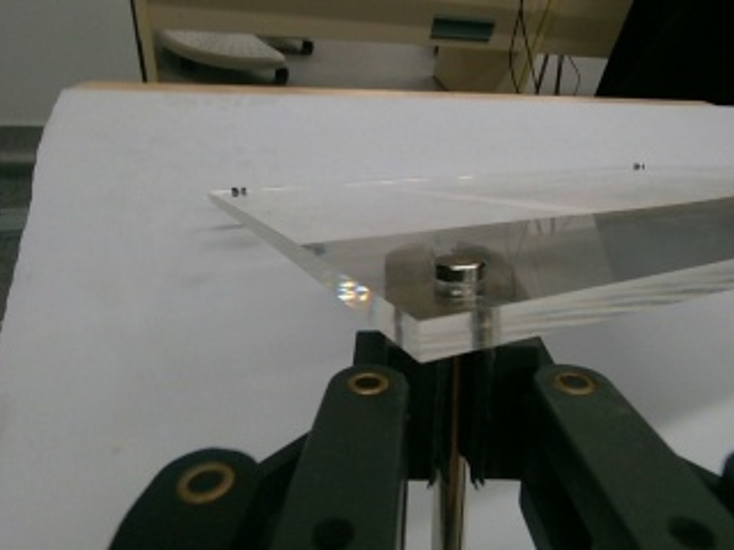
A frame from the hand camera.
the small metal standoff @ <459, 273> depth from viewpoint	3.4 in.
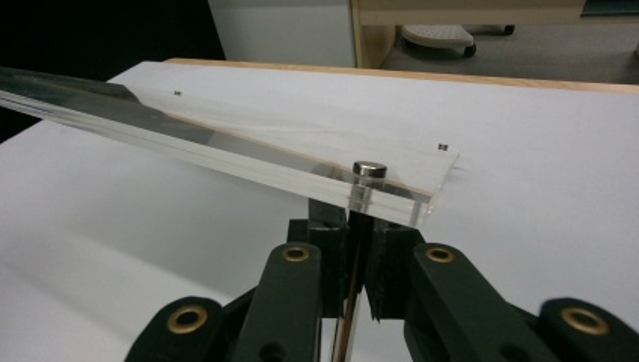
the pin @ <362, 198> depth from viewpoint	3.1 in.
